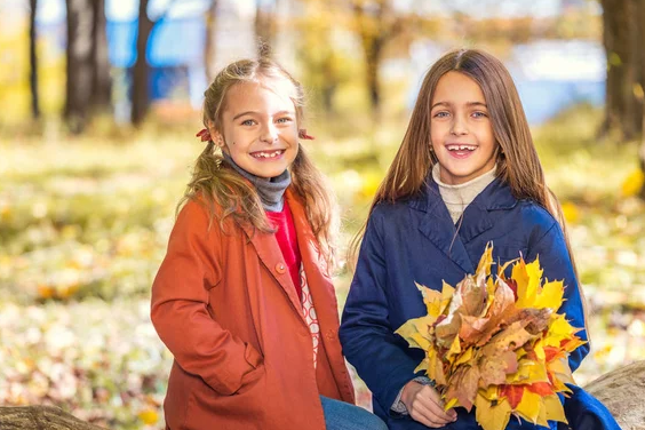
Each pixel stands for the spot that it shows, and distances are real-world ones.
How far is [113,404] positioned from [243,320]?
2.34 meters

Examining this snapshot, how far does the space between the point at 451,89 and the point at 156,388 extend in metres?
3.05

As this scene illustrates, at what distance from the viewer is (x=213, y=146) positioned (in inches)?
133

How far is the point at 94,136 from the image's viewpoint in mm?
14421

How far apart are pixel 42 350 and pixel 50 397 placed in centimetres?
74

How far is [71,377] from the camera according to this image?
5.38 meters

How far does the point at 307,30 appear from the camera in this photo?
28053mm

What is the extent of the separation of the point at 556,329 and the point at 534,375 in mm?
151

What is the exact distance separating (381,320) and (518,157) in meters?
0.71

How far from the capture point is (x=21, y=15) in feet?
103

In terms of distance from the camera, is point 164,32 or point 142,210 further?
point 164,32

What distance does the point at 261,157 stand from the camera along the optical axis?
3223 millimetres

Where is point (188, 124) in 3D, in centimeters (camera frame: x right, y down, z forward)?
(-248, -168, 1658)

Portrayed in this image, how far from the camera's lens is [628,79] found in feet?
36.3

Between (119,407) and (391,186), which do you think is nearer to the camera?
(391,186)

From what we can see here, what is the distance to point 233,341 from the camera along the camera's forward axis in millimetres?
2928

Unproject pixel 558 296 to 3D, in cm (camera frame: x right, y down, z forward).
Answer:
(65, 22, 247)

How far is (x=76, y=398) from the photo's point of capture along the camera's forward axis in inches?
202

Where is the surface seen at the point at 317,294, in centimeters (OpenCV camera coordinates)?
(-2, 28, 320)

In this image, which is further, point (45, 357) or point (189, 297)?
point (45, 357)

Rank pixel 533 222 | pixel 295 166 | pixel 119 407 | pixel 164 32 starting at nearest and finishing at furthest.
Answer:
pixel 533 222 < pixel 295 166 < pixel 119 407 < pixel 164 32

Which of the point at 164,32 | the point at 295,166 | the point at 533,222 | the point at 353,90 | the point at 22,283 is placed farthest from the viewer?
the point at 164,32

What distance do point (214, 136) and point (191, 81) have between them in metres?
41.9
